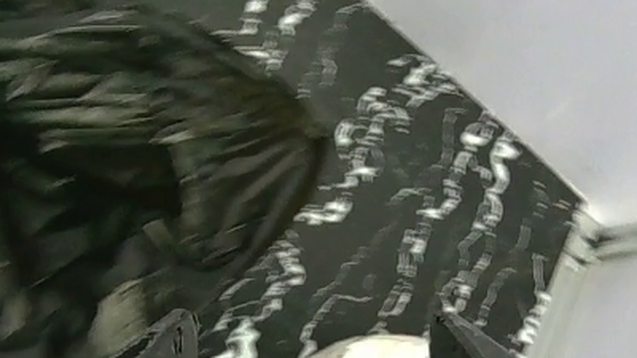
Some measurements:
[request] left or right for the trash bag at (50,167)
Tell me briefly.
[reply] Relative to the gripper, the trash bag at (50,167) is on the left.
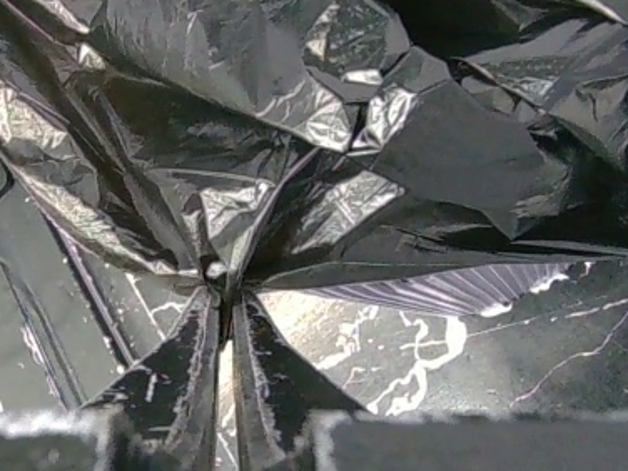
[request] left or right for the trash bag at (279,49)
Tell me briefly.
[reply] Relative to the gripper, the trash bag at (279,49) is on the right.
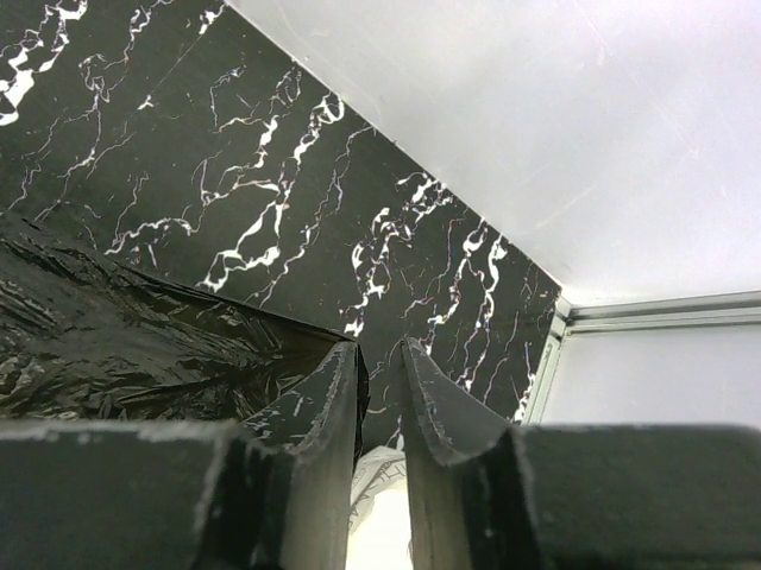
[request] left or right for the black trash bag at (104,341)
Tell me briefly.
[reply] Relative to the gripper, the black trash bag at (104,341) is on the left.
